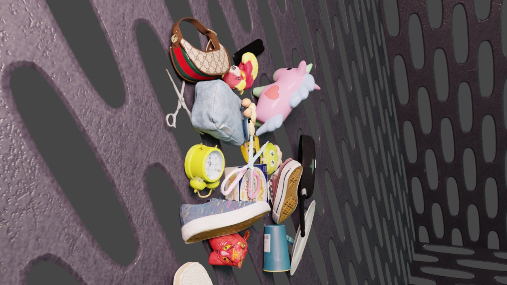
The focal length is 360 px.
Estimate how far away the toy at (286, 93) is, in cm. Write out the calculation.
Edges: (255, 134), (317, 84)
True size across the view ≈ 21.5 cm
Size in pixels = sqrt((317 - 255)^2 + (134 - 84)^2) = 80 px
Distance from the camera = focal length * true size / size in pixels = 360 * 21.5 / 80 = 96.8 cm
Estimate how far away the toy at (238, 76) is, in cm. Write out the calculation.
Edges: (256, 57), (228, 85)
True size across the view ≈ 9.9 cm
Size in pixels = sqrt((256 - 228)^2 + (85 - 57)^2) = 40 px
Distance from the camera = focal length * true size / size in pixels = 360 * 9.9 / 40 = 89.1 cm
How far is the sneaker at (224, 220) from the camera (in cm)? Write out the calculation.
Edges: (181, 226), (270, 207)
True size across the view ≈ 20.3 cm
Size in pixels = sqrt((270 - 181)^2 + (226 - 207)^2) = 91 px
Distance from the camera = focal length * true size / size in pixels = 360 * 20.3 / 91 = 80.3 cm
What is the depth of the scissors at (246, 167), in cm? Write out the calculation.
Edges: (250, 136), (230, 193)
True size across the view ≈ 14.2 cm
Size in pixels = sqrt((250 - 230)^2 + (193 - 136)^2) = 60 px
Distance from the camera = focal length * true size / size in pixels = 360 * 14.2 / 60 = 85.2 cm
